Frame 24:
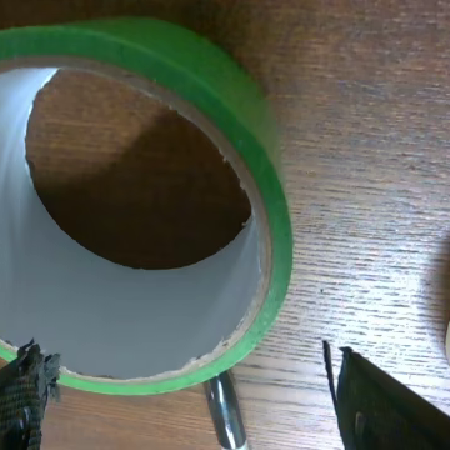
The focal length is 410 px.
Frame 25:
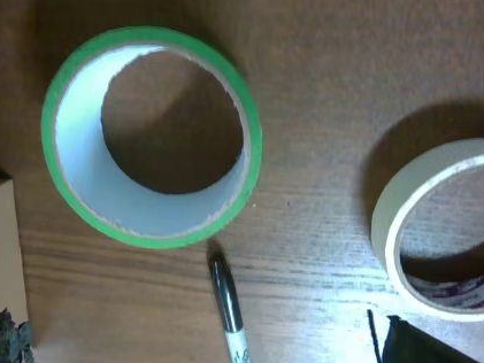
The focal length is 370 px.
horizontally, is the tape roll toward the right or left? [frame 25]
left
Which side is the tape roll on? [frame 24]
left
